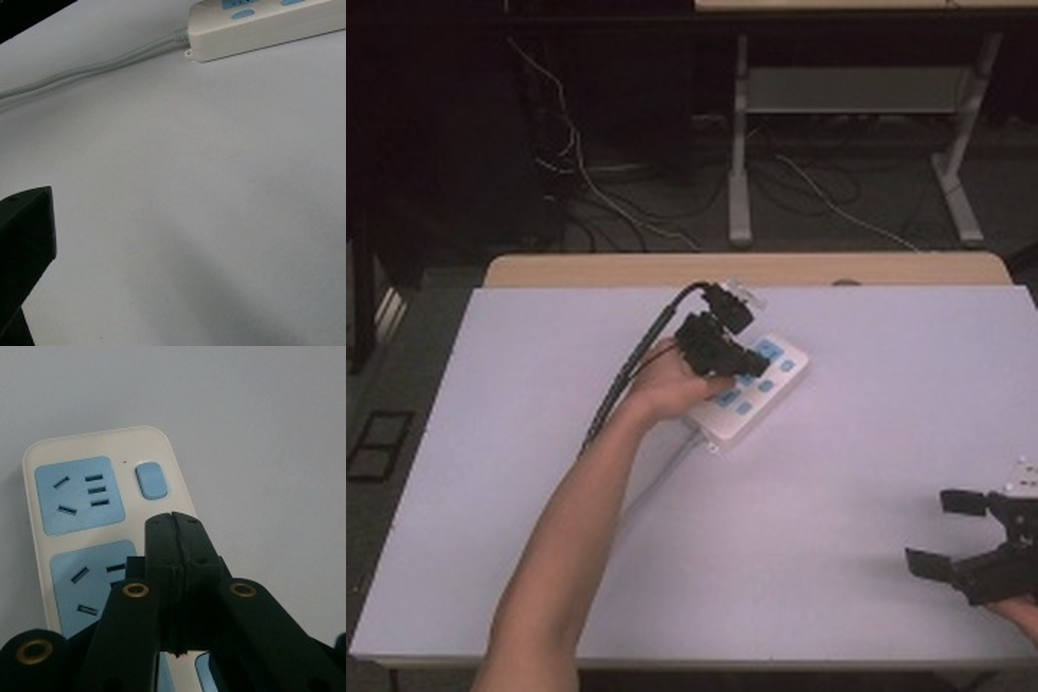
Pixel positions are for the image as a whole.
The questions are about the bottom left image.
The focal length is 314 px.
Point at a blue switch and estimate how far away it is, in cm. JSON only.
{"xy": [150, 480], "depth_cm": 14.1}
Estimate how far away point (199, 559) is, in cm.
8.1
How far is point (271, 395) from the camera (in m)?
0.215
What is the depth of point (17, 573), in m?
0.148
